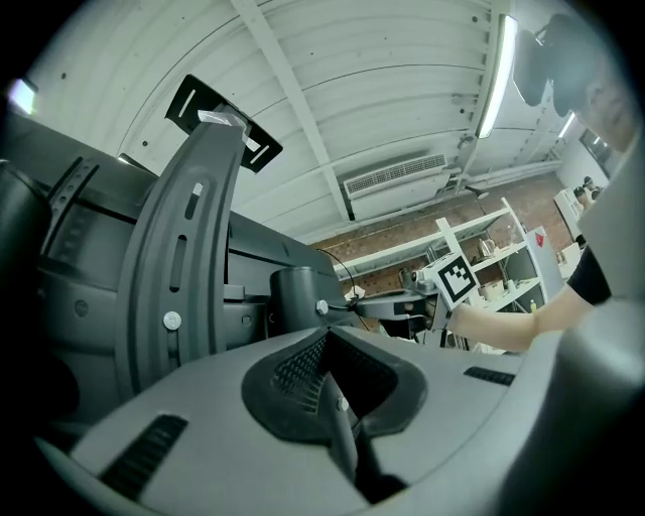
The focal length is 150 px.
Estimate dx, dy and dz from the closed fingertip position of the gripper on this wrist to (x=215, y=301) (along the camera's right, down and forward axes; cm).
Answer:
(-9.3, -1.7, -1.0)

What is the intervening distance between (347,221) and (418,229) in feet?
3.445

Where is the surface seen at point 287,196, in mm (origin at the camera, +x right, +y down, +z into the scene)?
(-475, -736, 1819)

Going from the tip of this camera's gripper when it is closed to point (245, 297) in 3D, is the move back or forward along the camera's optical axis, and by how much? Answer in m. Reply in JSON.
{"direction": "forward", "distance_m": 0.031}

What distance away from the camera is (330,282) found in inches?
19.99

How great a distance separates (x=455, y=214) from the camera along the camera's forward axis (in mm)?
1824

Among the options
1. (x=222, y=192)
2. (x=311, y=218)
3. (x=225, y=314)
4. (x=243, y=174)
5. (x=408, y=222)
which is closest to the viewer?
(x=225, y=314)

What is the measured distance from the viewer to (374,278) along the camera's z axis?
1941 millimetres

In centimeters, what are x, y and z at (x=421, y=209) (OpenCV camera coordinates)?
(144.7, -67.9, 201.8)

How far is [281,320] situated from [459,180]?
8.401 feet

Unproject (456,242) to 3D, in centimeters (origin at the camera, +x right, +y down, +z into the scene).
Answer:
(123.7, -11.2, 118.1)

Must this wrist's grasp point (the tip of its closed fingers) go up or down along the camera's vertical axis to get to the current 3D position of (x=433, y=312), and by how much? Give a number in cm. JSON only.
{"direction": "down", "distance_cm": 2.9}

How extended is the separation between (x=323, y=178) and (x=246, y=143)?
5.390ft

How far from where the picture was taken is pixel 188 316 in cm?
7.8

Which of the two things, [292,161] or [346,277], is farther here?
[346,277]

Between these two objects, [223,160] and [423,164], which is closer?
[223,160]

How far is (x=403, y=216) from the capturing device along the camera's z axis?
2.079 meters

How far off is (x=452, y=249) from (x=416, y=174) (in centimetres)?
91.8

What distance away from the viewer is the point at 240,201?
5.552 feet

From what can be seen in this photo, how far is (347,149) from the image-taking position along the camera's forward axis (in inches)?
54.77

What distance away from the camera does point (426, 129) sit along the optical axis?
1.197m

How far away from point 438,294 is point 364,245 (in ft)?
6.602

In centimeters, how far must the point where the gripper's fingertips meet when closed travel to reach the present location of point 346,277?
196.7

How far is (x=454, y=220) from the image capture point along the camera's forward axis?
1808 millimetres

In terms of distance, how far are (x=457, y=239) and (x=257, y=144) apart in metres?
2.301

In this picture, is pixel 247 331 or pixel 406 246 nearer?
pixel 247 331

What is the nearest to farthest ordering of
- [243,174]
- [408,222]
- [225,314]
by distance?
[225,314], [243,174], [408,222]
